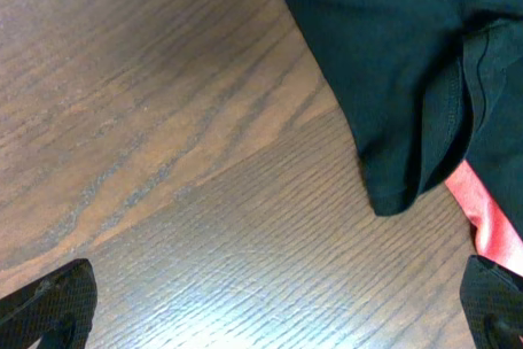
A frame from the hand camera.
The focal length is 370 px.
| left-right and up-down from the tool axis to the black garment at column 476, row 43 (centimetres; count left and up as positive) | -12.7, 3.7 |
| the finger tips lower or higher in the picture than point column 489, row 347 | higher |
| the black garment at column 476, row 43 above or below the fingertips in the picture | above |
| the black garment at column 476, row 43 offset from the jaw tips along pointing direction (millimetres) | 172 |
